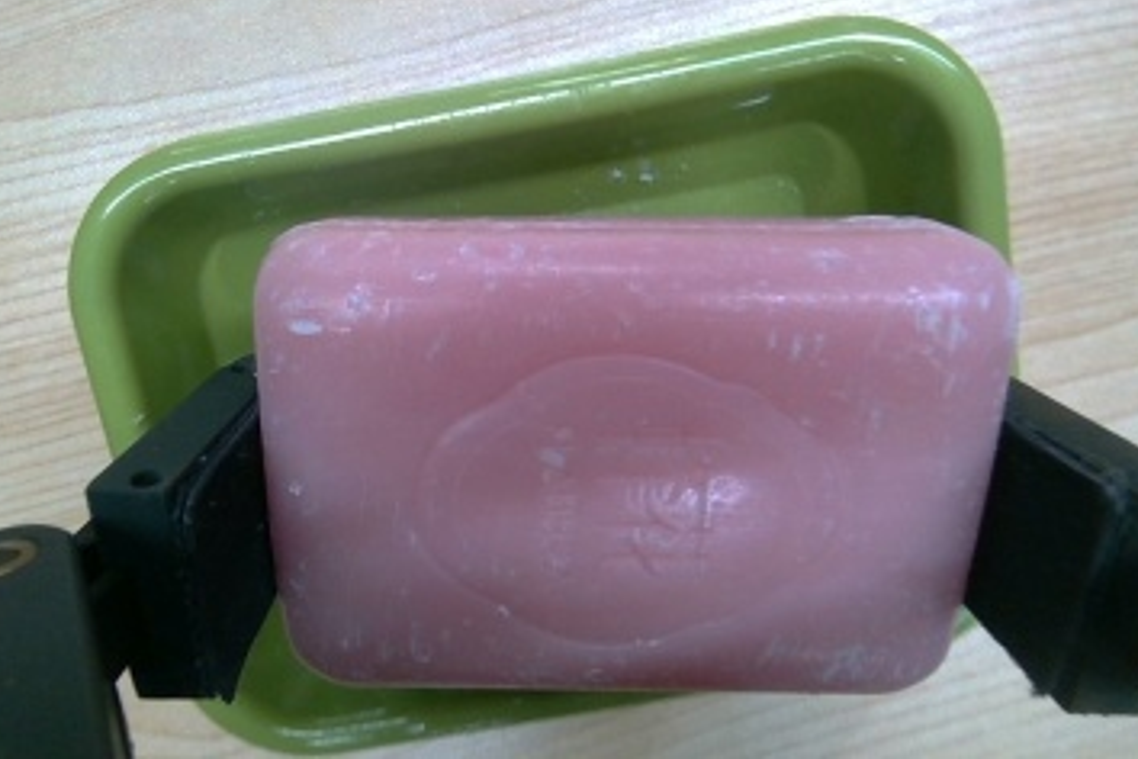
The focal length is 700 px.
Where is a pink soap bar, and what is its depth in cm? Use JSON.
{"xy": [628, 429], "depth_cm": 6.7}
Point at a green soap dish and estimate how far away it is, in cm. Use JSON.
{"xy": [814, 120], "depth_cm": 10.5}
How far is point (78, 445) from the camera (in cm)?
13.5
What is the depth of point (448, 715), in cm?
10.7
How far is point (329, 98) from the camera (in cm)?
12.5
